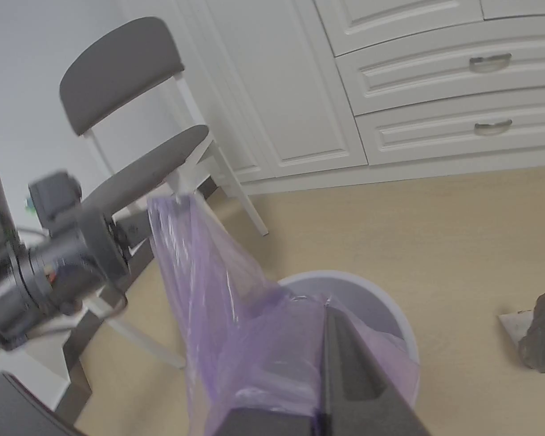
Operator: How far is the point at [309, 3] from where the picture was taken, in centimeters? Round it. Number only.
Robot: 45
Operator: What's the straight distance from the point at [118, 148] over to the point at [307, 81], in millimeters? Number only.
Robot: 941
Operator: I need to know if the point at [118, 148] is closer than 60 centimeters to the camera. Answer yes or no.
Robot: No
